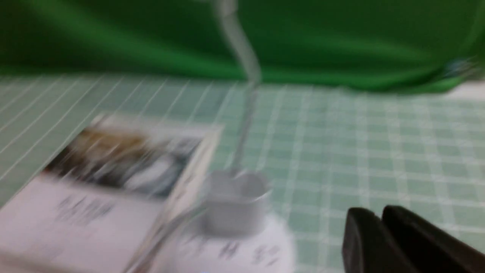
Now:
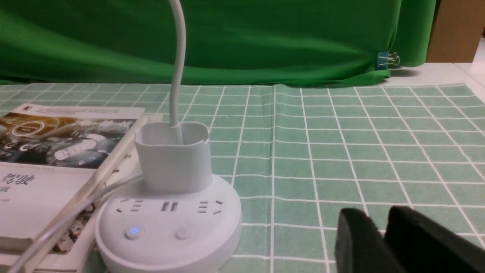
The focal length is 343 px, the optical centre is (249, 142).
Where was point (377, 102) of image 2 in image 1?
[445, 119]
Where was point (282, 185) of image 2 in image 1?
[335, 223]
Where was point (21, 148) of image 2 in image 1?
[99, 172]
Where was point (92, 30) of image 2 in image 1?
[155, 31]
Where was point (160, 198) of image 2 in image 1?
[222, 238]
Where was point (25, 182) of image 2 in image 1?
[104, 214]
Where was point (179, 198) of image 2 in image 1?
[238, 239]
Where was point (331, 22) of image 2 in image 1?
[402, 25]
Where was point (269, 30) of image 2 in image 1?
[332, 33]
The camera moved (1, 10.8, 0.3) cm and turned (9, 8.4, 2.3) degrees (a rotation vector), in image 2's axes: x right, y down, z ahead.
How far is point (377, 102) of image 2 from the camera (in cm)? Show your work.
In image 1: (445, 119)
Lens distortion: small
Corrected for the turn = (445, 119) rotated by (-9, -8.4, -2.3) degrees = (383, 166)
Disparity in y = 166 - 102 = 64 px
Pixels from centre = 166 - 142 = 24 px
Depth = (focal length * move down - pixels from centre * move ahead) / disparity = (343 * 10.8 - 24 * 0.3) / 64 = (3704.4 - 7.2) / 64 = 3697.2 / 64 = 57.8 cm
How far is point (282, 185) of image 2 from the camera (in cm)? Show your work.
In image 1: (335, 223)
Lens distortion: small
Corrected for the turn = (335, 223) rotated by (-9, -8.4, -2.3) degrees = (290, 277)
Disparity in y = 277 - 185 = 92 px
Pixels from centre = 277 - 142 = 135 px
Depth = (focal length * move down - pixels from centre * move ahead) / disparity = (343 * 10.8 - 135 * 0.3) / 92 = (3704.4 - 40.5) / 92 = 3663.9 / 92 = 39.8 cm
